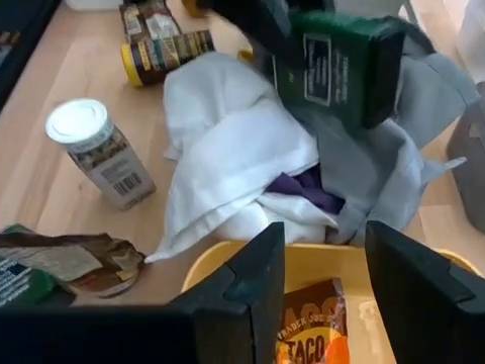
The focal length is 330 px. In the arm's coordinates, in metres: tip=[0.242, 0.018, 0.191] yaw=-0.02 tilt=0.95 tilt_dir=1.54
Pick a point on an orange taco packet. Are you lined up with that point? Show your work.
Orange taco packet: pixel (308, 339)
Where the gripper would land if lowered straight down: (303, 331)
Offset right in the picture ≈ 0.004 m
Offset up in the picture ≈ -0.006 m
Picture right, in the arm's axes = (cos(yaw), sin(yaw)) = (cos(-0.02), sin(-0.02)) = (1.000, -0.020)
Picture up, in the arm's axes = (-sin(yaw), cos(yaw)) = (0.020, 1.000)
Move = offset right * picture right + offset up * picture up = 0.004 * (1.000, -0.020) + (-0.006) * (0.020, 1.000) = (0.004, -0.006) m
New position = tip + move = (0.242, 0.018) + (0.004, -0.006) = (0.246, 0.012) m
Length of the move = sqrt(0.004^2 + (-0.006)^2) = 0.007 m
Lined up (within 0.02 m)? 0.007 < 0.02, so yes
